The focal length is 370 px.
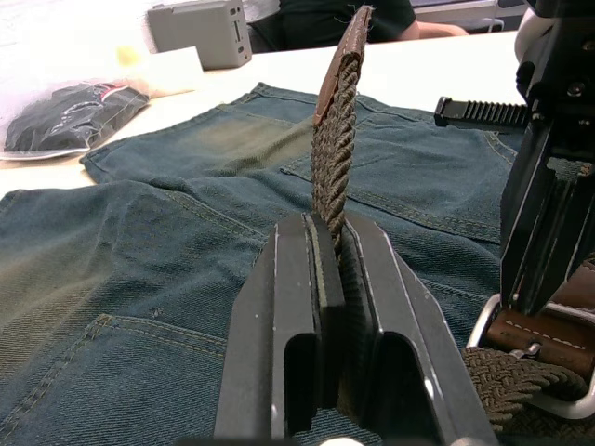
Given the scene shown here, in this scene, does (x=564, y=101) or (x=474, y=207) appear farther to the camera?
(x=474, y=207)

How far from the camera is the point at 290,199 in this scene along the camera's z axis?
284mm

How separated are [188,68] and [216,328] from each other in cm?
55.9

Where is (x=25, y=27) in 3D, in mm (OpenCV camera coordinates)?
(-425, -305, 571)

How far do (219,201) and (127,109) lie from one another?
347 mm

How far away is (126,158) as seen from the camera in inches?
15.50

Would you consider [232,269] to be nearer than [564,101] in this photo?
No

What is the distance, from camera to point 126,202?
27.9cm

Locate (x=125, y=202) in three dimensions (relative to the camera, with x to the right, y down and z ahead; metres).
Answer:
(-0.130, -0.015, 0.279)

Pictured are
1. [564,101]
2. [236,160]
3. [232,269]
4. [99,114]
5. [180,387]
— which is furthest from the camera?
[99,114]

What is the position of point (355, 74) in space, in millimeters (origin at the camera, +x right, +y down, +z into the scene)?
(14, -36, 90)

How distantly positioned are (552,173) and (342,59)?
8.3cm

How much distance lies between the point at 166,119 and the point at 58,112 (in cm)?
13.5

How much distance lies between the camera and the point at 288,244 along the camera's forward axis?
0.07 m

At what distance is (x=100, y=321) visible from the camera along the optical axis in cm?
20.5

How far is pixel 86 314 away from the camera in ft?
0.69

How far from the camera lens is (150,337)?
19.1 cm

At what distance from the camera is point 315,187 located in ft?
0.31

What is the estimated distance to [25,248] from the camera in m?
0.29

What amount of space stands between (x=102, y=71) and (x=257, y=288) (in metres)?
0.78

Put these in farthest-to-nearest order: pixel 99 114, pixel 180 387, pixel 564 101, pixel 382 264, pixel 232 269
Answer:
pixel 99 114
pixel 232 269
pixel 180 387
pixel 564 101
pixel 382 264

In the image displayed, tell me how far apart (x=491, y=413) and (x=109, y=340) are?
180mm

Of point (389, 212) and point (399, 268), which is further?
point (389, 212)
